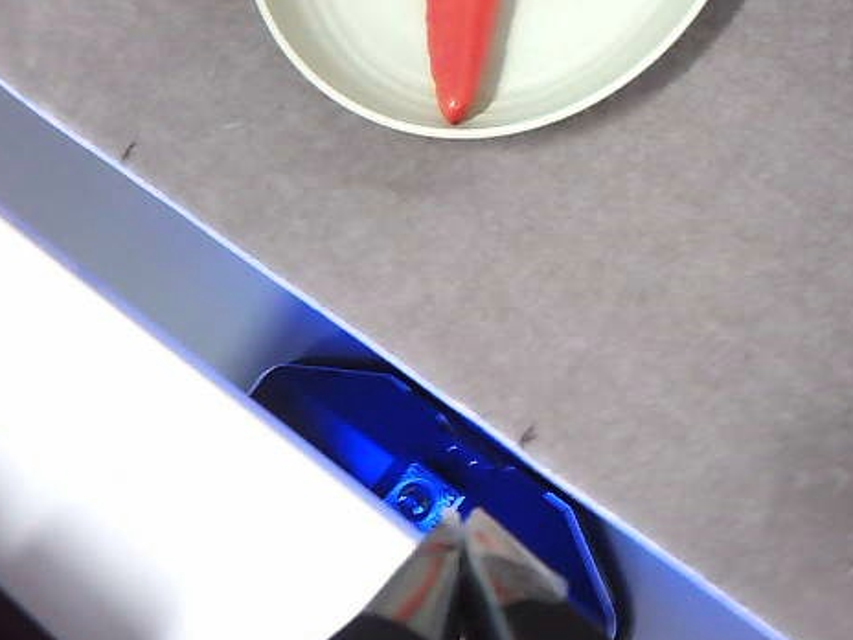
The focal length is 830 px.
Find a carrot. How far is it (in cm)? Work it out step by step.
Position in the image: (464, 22)
Edge pixels: (427, 32), (491, 32)
Size in the image = 491 - 427 = 64 px
Actual size ≈ 2.6 cm
Depth = focal length · actual size / size in the image = 830 · 2.6 / 64 = 33.7 cm
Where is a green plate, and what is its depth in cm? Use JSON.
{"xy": [596, 32], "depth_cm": 33.1}
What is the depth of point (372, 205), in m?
0.349
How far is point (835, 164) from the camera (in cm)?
31.3
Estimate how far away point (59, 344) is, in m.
0.371
